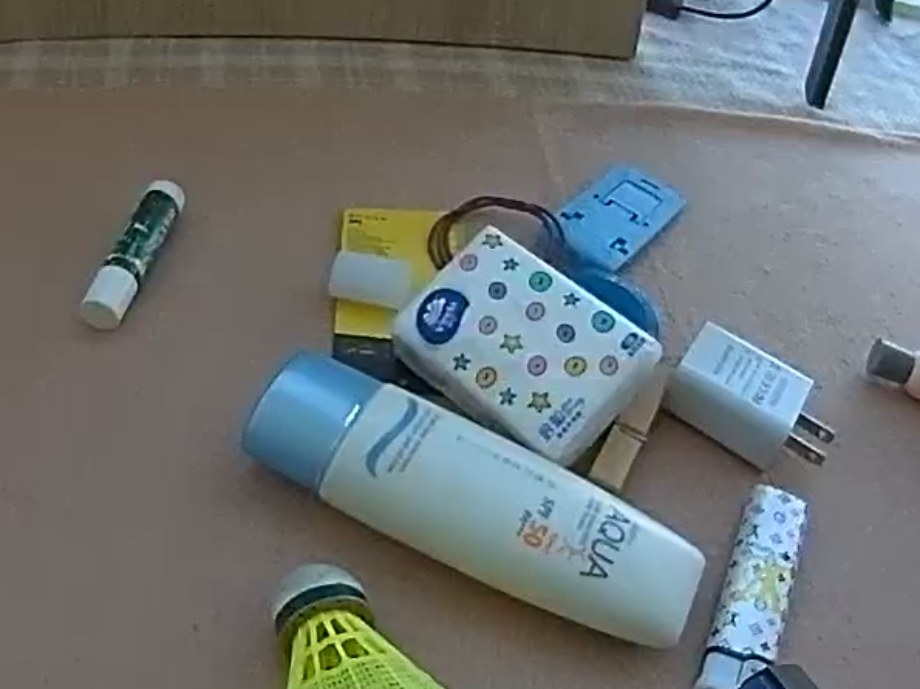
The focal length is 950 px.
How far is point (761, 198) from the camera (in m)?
0.417
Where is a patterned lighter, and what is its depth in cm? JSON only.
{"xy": [752, 589], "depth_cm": 27.2}
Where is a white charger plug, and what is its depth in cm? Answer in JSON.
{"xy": [752, 396], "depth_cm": 30.6}
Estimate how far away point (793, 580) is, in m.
0.286
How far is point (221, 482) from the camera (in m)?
0.299
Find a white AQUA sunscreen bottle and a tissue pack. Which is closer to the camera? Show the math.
White AQUA sunscreen bottle: pixel (473, 496), depth ~ 27.0 cm
Tissue pack: pixel (528, 342), depth ~ 30.2 cm
Depths: 27.0 < 30.2
Answer: white AQUA sunscreen bottle
